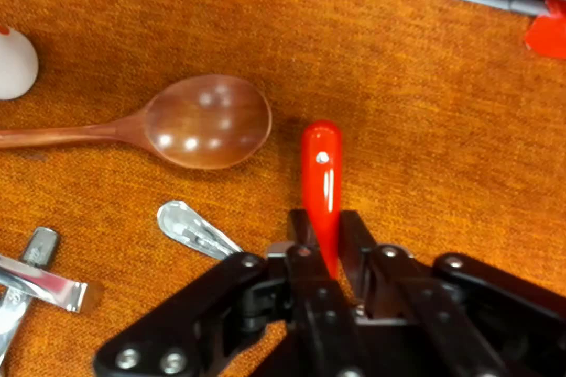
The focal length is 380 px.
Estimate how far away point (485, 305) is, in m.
0.11
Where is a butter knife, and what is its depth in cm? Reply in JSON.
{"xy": [321, 167], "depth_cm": 16.1}
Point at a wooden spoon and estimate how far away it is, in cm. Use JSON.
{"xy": [209, 121], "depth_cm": 16.1}
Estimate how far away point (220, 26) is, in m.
0.18
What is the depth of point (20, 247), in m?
0.18
